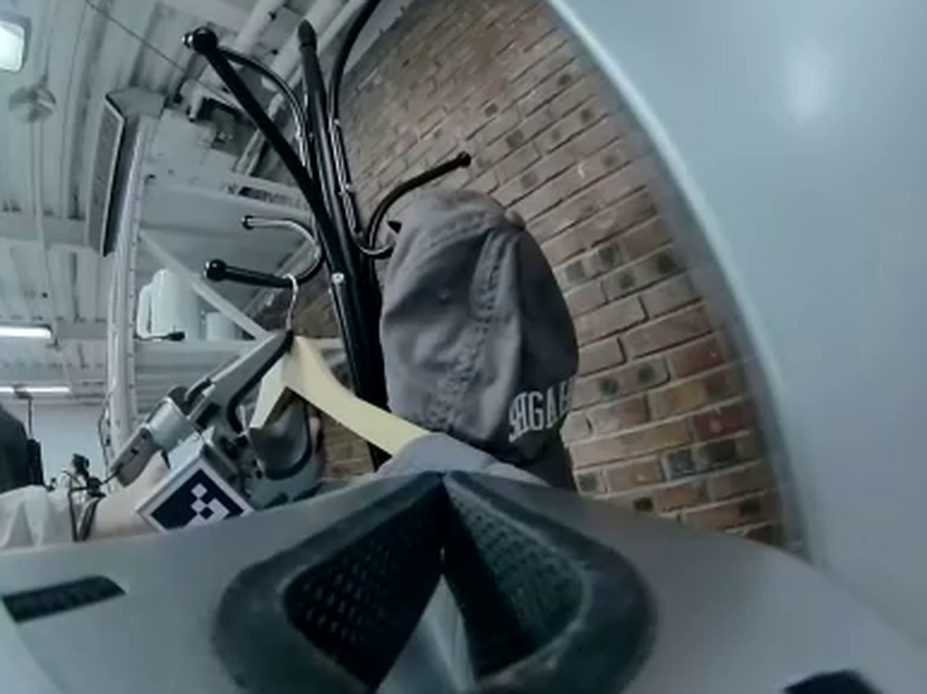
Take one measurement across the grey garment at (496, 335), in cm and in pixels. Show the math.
Physical size ~ 12.7 cm
Endpoints: (380, 331), (576, 339)
Size in the image = sqrt((576 - 380)**2 + (339 - 331)**2) = 196 px
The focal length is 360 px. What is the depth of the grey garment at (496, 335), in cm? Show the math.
Distance = focal length * physical size / size in the image = 360 * 12.7 / 196 = 23.3 cm
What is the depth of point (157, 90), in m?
1.389
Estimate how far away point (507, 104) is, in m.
0.843
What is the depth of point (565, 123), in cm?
74.3
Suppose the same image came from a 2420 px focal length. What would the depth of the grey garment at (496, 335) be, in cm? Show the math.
Distance = focal length * physical size / size in the image = 2420 * 12.7 / 196 = 156.8 cm
